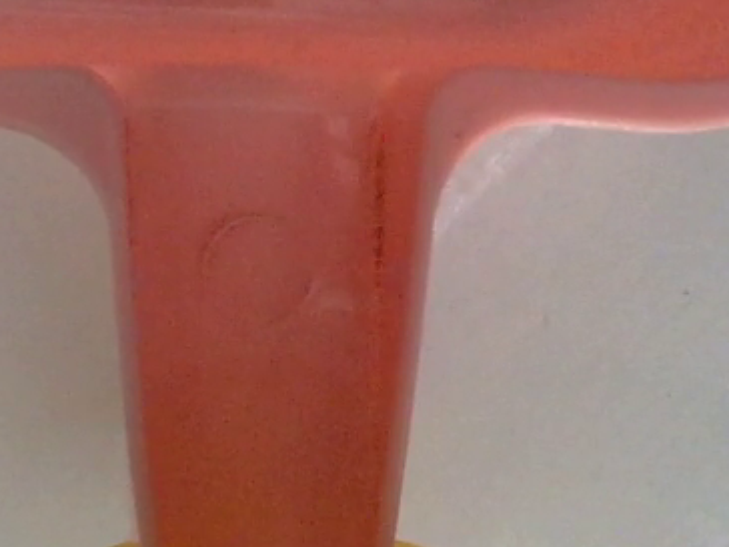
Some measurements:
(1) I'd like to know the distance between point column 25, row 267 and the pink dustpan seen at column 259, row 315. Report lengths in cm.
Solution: 4.1 centimetres
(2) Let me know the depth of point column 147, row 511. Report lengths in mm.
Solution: 68 millimetres
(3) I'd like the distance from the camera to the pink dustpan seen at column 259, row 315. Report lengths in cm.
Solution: 6.8 centimetres
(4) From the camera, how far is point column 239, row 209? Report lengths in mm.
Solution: 66 millimetres
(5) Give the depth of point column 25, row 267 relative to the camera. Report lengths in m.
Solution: 0.093 metres
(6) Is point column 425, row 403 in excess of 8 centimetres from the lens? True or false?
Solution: True
